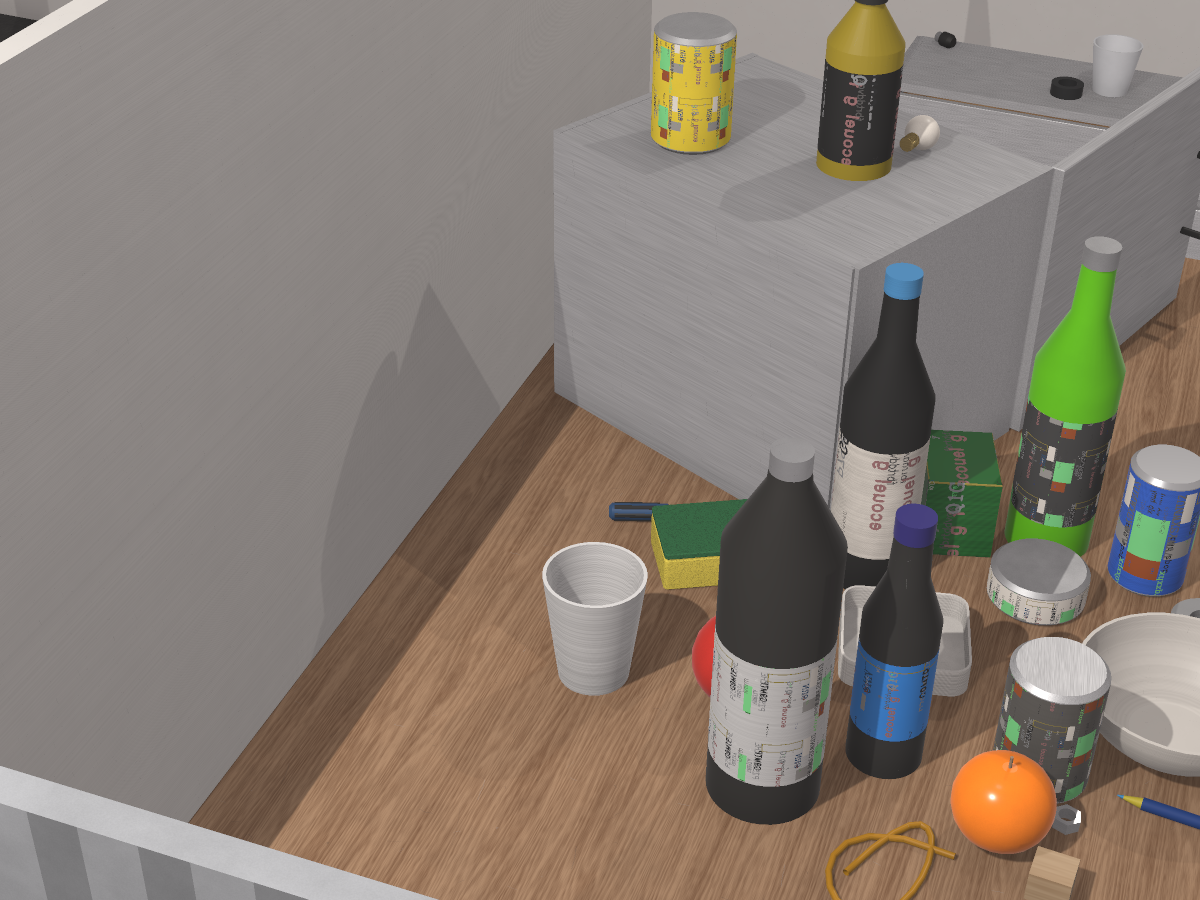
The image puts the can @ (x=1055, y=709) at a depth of 1.3 m.
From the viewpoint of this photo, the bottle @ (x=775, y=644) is 1.2 m away.
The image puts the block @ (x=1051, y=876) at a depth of 1.3 m.
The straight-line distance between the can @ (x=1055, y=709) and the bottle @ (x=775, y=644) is 0.2 m.
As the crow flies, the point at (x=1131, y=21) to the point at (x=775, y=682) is 2.7 m.
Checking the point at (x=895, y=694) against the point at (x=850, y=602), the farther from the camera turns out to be the point at (x=850, y=602).
